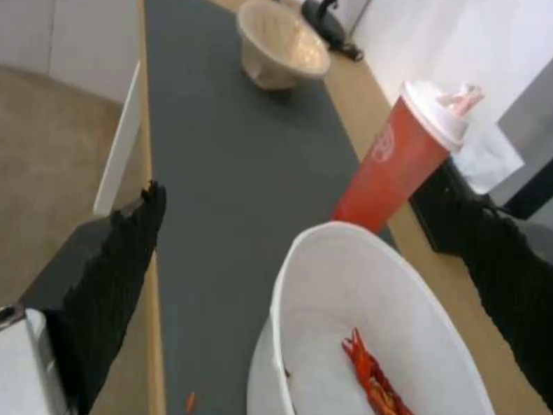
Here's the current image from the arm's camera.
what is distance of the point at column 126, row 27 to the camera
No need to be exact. 1.29 meters.
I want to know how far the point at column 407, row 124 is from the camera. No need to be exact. 0.39 meters.
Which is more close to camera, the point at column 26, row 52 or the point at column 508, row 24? The point at column 508, row 24.
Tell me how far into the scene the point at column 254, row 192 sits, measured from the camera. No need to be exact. 0.46 meters.
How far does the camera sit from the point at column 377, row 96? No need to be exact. 0.93 meters.
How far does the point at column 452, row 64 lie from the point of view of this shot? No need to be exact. 0.81 meters.
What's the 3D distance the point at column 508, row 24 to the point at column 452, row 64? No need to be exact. 0.13 meters.
